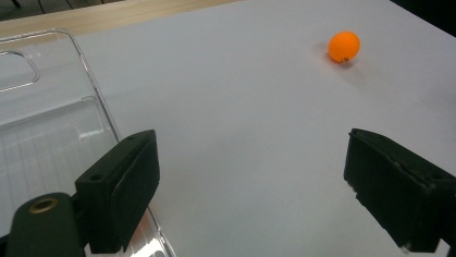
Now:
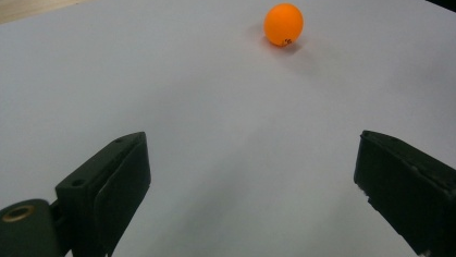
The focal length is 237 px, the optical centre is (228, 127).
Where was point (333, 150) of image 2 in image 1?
hidden
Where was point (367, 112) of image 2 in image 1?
[401, 119]
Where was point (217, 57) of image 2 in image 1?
[291, 64]
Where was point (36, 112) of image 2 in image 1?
[174, 85]
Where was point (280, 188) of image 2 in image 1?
[337, 157]
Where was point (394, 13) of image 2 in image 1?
[430, 47]
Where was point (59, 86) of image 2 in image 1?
[185, 69]
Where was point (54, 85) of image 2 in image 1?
[182, 68]
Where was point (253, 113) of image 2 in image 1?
[318, 107]
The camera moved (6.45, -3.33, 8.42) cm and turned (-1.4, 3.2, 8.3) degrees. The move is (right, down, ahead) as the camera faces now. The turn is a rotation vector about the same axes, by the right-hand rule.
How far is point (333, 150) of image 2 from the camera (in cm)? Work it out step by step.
Same point in image 1: hidden, so can't triangulate
Depth by eye ~ 18.6 cm
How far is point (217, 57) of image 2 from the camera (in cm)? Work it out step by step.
Same point in image 1: (291, 64)
Lens distortion: small
Corrected for the turn = (291, 64) rotated by (1.4, -3.2, -8.3) degrees = (267, 51)
Shift in x = 267 - 217 = 50 px
Pixels from centre = 267 - 228 = 39 px
Depth = (focal length * move right - pixels from centre * move ahead) / shift = (237 * 6.45 - 39 * 8.42) / 50 = (1528.65 - 328.38) / 50 = 1200.27 / 50 = 24.0 cm
